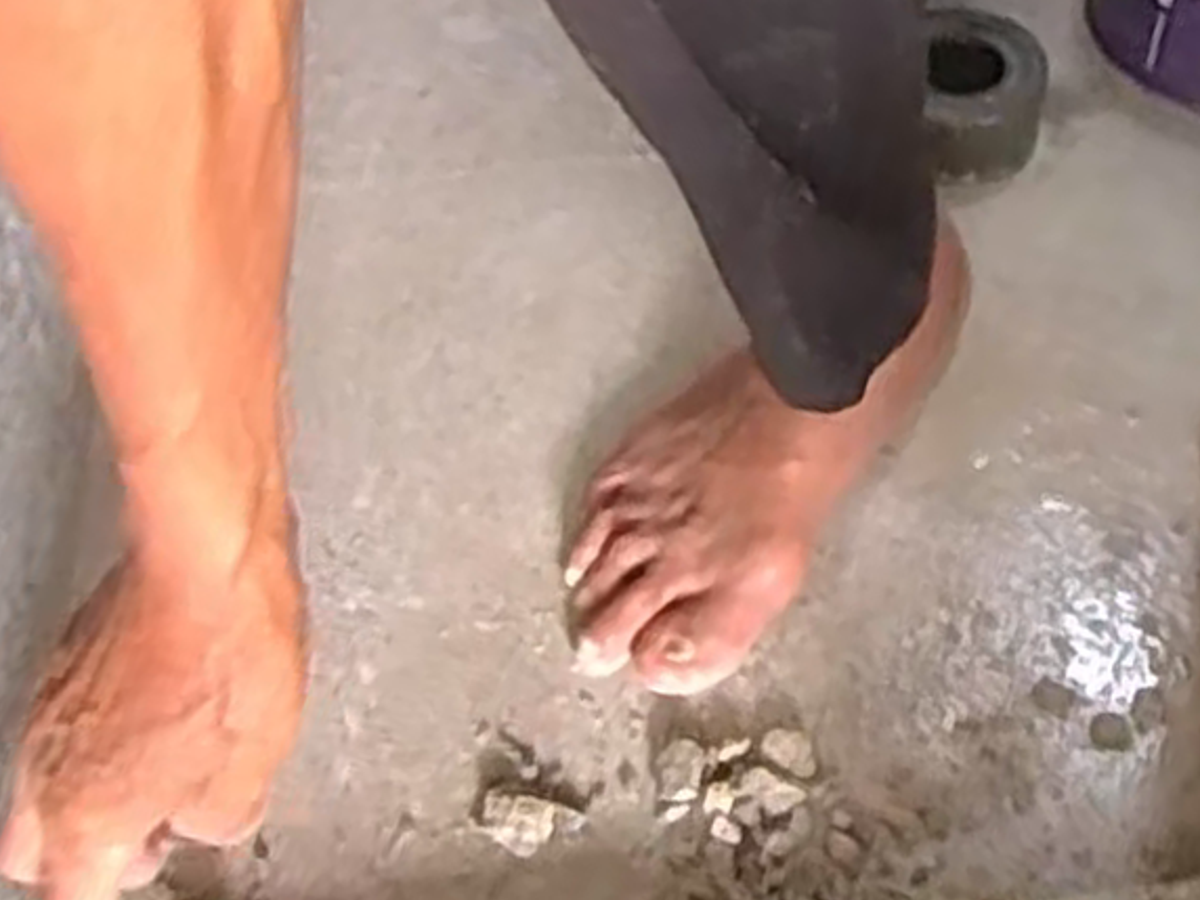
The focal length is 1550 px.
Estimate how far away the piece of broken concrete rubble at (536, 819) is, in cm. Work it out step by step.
Endpoints: (482, 795), (578, 831)
Real span ≈ 3.6 cm
Span in pixels = sqrt((578 - 482)^2 + (831 - 795)^2) = 103 px
Depth = focal length * real span / span in pixels = 1550 * 3.6 / 103 = 54.2 cm
